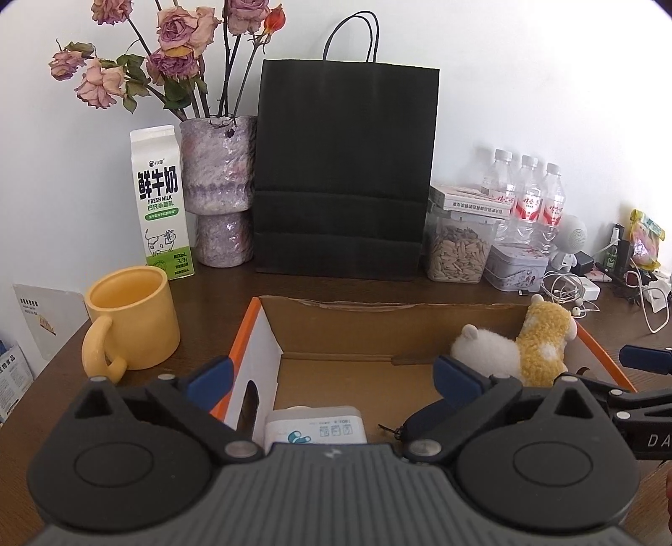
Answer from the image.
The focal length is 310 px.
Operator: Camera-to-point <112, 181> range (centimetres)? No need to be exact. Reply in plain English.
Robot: Measured from the camera, point <112, 181> is 52 centimeters away.
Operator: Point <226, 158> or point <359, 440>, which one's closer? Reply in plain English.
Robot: In the depth comparison of point <359, 440> and point <226, 158>, the closer one is point <359, 440>.
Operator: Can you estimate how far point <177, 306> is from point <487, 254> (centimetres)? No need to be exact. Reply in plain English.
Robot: Taking depth into account, point <487, 254> and point <177, 306> are 47 centimeters apart.
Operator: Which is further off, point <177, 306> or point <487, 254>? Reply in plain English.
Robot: Of point <177, 306> and point <487, 254>, the one sitting further away is point <487, 254>.
